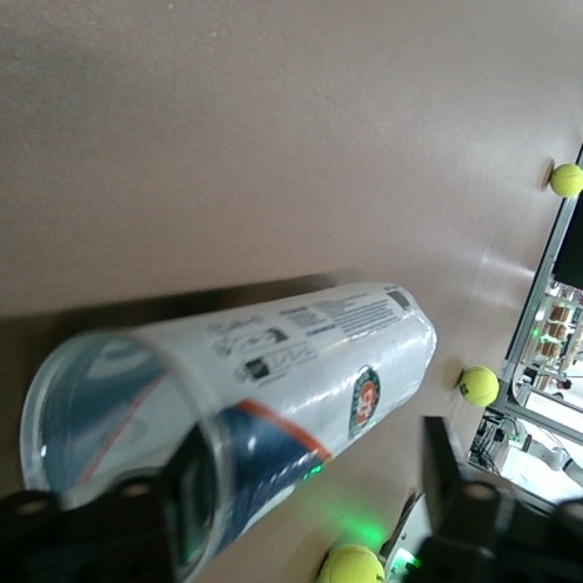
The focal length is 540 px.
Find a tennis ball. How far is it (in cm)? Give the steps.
Position in the image: (480, 383)
Endpoints: (470, 403), (487, 368)
Apparent size = sqrt((487 - 470)**2 + (403 - 368)**2) = 39 px
Real size ~ 6.6 cm
Distance from the camera = focal length * real size / apparent size = 540 * 6.6 / 39 = 91.4 cm
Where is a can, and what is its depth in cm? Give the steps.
Position in the image: (280, 382)
Endpoints: (212, 314), (251, 524)
Apparent size = sqrt((251 - 212)**2 + (524 - 314)**2) = 214 px
Real size ~ 7.0 cm
Distance from the camera = focal length * real size / apparent size = 540 * 7.0 / 214 = 17.7 cm
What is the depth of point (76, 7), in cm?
13.6
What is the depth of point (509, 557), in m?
0.102
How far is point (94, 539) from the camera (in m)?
0.104
